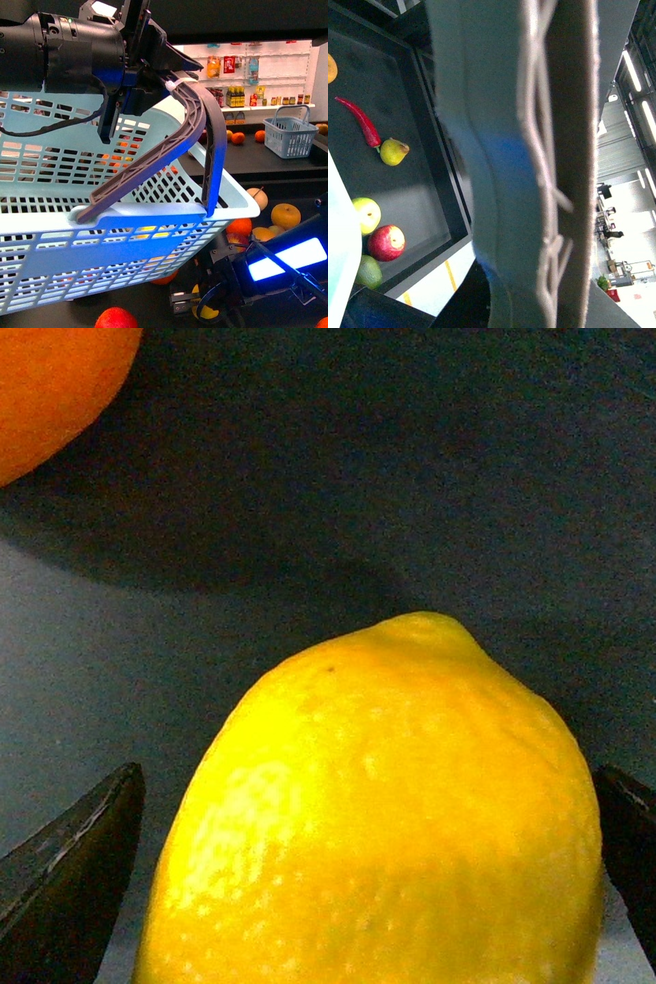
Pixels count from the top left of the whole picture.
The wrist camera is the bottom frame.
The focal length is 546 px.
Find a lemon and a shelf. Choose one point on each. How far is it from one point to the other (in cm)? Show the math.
Lemon: pixel (378, 806), depth: about 6.3 cm
Shelf: pixel (495, 507), depth: about 12.1 cm
Offset across the image: about 6.1 cm
Depth offset = 12.1 - 6.3 = 5.8 cm
Total distance = sqrt(offset across the image^2 + depth offset^2) = sqrt(6.1^2 + 5.8^2) = 8.4 cm
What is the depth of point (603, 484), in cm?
12.1
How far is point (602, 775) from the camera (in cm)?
10.2
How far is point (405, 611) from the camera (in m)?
0.122
